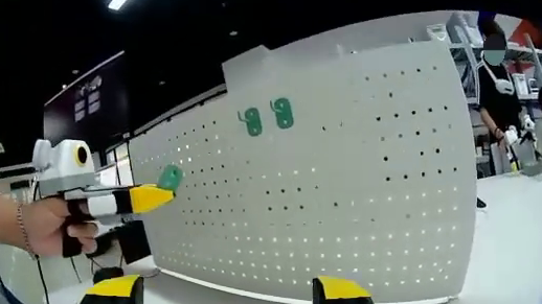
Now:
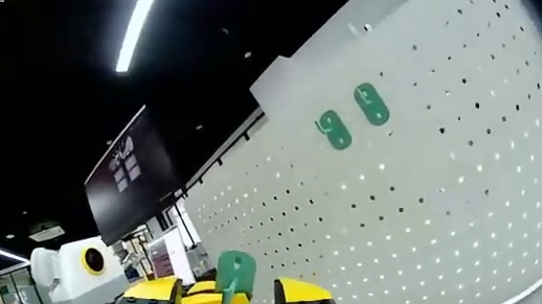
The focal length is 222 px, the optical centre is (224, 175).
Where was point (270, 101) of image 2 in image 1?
[236, 83]
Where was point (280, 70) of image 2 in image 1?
[259, 59]
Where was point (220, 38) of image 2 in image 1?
[216, 9]
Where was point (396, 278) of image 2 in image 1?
[270, 243]
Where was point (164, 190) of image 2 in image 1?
[115, 130]
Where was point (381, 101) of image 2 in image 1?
[290, 114]
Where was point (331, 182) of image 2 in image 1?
[239, 156]
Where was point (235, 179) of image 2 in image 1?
[175, 134]
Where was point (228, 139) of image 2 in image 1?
[186, 102]
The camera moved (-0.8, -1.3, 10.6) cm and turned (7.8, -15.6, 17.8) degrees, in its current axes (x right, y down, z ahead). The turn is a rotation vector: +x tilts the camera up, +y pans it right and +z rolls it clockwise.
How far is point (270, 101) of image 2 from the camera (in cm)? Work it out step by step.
In image 1: (236, 83)
Lens distortion: too large to triangulate
Estimated depth ≈ 295.9 cm
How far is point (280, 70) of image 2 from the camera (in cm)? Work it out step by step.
In image 1: (259, 59)
Lens distortion: too large to triangulate
Estimated depth ≈ 275.8 cm
